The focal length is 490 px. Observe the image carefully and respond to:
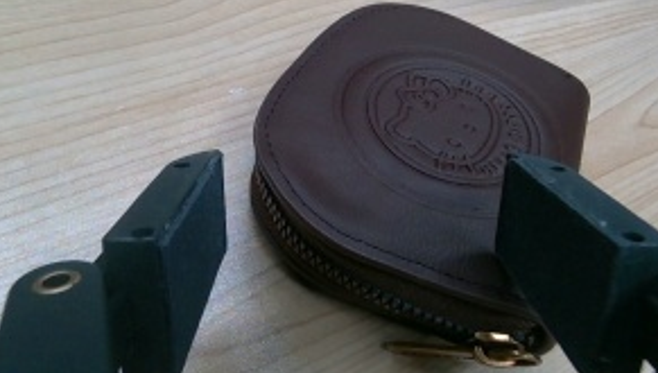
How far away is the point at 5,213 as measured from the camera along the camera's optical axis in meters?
0.13

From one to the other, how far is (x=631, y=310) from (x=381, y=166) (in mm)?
65

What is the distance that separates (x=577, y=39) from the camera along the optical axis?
224 millimetres

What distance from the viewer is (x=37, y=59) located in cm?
15.9

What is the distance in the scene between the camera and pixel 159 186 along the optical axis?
85mm

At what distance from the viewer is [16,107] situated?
0.484 feet

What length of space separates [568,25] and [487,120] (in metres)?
0.13

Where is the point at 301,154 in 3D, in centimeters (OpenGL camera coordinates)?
(-0.7, 0.8, -12.0)

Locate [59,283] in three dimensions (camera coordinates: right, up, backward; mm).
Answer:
(-37, -14, -68)

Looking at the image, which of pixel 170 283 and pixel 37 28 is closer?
pixel 170 283

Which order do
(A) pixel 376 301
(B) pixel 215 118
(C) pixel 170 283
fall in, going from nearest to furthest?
(C) pixel 170 283, (A) pixel 376 301, (B) pixel 215 118

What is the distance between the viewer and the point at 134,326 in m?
0.07

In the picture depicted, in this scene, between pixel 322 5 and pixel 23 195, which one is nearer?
pixel 23 195

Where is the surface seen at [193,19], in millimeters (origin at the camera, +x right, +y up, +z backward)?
(-53, 65, -185)

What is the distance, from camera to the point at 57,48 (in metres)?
0.16

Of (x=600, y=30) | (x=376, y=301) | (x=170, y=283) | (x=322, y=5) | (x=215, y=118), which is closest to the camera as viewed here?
(x=170, y=283)

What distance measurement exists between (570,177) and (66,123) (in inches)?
5.45

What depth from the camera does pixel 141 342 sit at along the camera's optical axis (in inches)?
2.87

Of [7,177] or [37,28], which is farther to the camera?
[37,28]

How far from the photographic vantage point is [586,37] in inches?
8.94

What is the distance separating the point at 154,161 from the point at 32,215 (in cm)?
3.5

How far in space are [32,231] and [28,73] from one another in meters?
0.06

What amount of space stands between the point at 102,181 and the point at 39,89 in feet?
0.14
